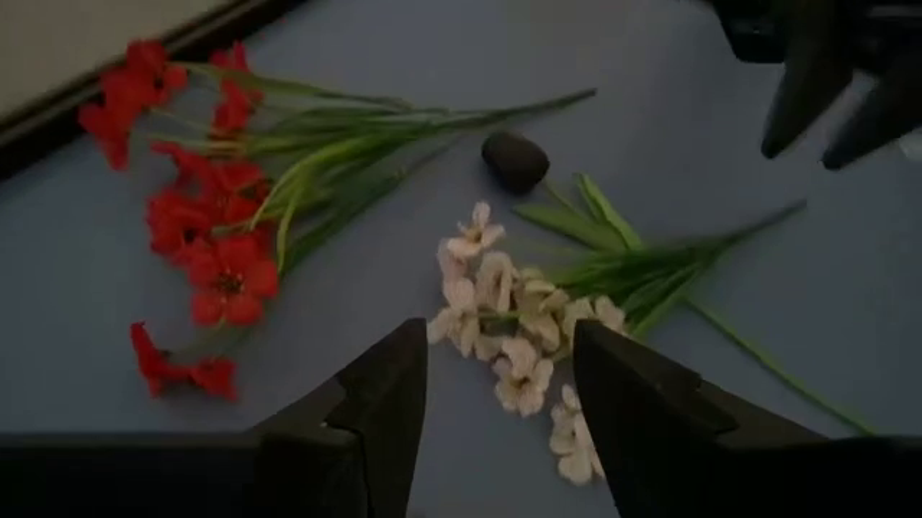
Tell me how wide the dark bud at pixel column 515, row 158 is. Answer in inches. No need to be exact. Answer in JSON.
Answer: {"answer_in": 2}
Tell me the distance between the white spray at pixel column 520, row 334 and the dark bud at pixel column 515, row 158. Answer in inches. No need to be exact. Answer in JSON.
Answer: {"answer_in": 5}
How far off is the dark bud at pixel column 515, row 158 from whoever took this picture in inches? No need to be exact. Answer in JSON.
Answer: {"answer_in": 12}
Camera distance of the white spray at pixel column 520, row 334 in inches? No need to be exact. Answer in JSON.
Answer: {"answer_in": 10}
